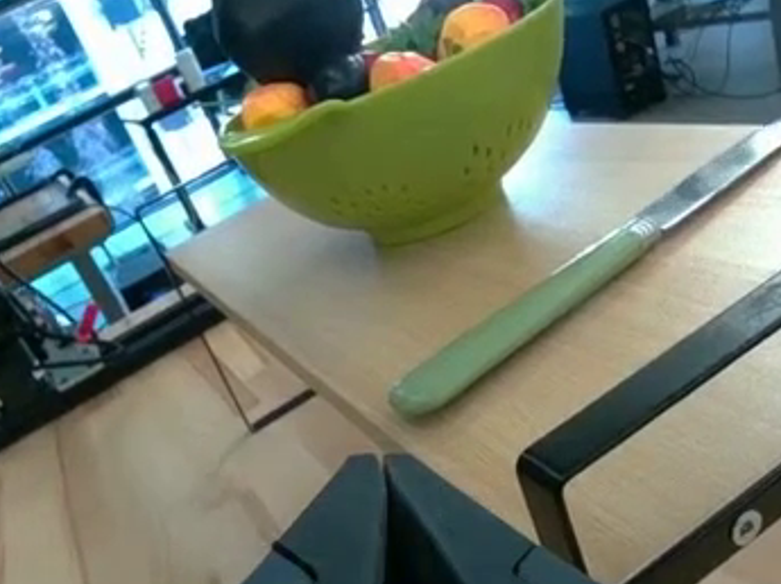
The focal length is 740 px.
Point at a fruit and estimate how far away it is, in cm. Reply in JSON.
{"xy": [275, 100], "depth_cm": 28.0}
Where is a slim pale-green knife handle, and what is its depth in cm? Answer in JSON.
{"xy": [512, 327], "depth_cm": 21.0}
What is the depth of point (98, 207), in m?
1.69
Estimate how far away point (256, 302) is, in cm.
33.2
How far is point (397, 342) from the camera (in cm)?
24.9
